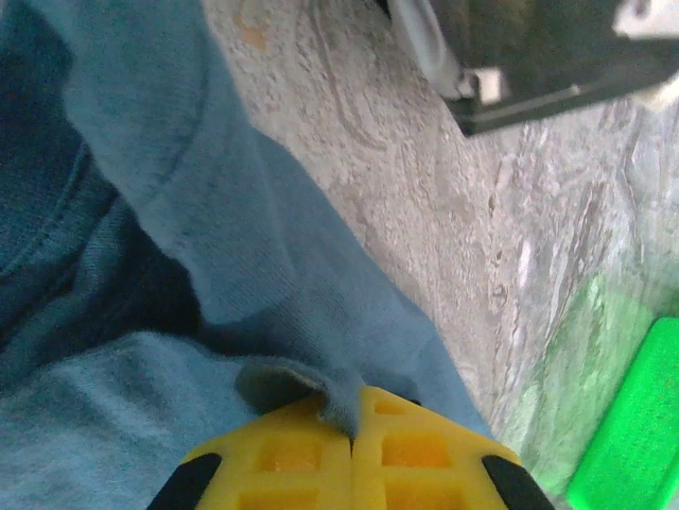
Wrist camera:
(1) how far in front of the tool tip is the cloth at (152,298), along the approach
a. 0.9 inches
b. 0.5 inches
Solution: b
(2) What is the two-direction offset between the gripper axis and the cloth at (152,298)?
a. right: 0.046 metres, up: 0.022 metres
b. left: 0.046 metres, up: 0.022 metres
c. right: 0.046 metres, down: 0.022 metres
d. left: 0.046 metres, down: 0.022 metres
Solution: b
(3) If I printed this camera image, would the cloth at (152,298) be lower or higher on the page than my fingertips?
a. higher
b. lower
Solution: a
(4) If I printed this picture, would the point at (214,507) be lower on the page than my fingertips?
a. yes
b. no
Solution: a
